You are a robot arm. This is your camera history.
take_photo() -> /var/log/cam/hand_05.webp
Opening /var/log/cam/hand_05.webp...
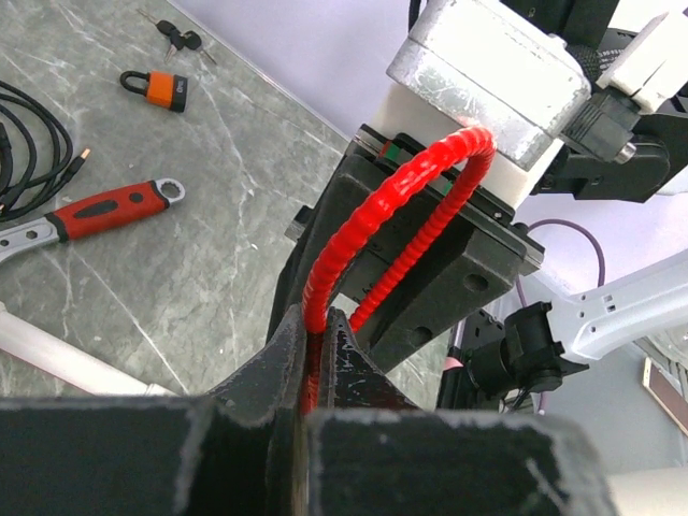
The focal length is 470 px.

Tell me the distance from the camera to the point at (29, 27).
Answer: Its depth is about 19.7 inches.
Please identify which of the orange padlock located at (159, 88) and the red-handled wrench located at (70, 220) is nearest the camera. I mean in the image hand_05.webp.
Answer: The red-handled wrench is nearer the lens.
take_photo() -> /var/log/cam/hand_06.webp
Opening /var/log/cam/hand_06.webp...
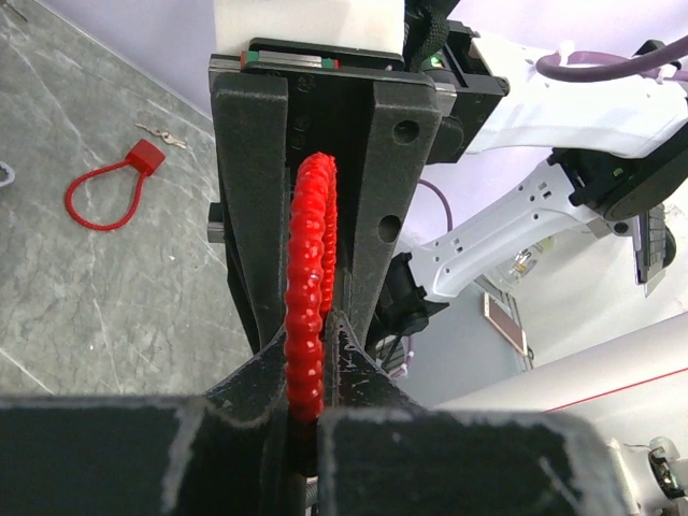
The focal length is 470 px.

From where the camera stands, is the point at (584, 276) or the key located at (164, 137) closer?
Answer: The key located at (164, 137) is closer to the camera.
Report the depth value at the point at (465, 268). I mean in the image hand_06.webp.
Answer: Approximately 19.9 inches.
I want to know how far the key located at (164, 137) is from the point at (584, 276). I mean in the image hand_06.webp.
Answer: 42.8 inches
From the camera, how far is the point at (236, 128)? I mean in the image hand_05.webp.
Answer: Roughly 23.3 inches.
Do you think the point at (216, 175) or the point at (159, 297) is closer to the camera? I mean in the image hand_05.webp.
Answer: The point at (159, 297), it seems.
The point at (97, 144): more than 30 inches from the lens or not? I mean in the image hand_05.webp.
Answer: No.
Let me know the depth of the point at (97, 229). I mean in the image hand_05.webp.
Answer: Estimated at 16.7 inches.
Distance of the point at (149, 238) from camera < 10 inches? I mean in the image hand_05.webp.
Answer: No.
